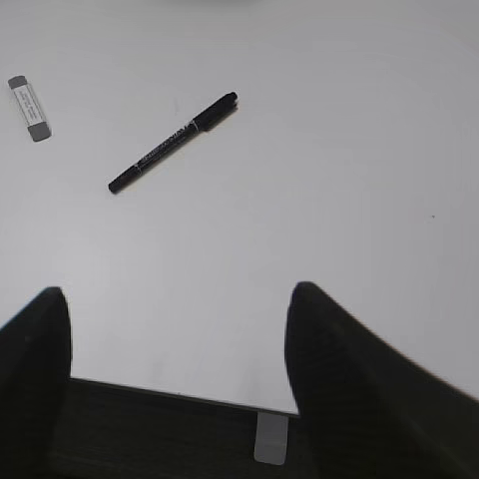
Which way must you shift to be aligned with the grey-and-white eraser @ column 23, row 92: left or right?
Left.
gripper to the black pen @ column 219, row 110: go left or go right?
Right.
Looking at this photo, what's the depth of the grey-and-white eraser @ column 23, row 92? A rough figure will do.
16 inches.
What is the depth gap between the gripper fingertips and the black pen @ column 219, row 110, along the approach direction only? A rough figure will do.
12 inches.
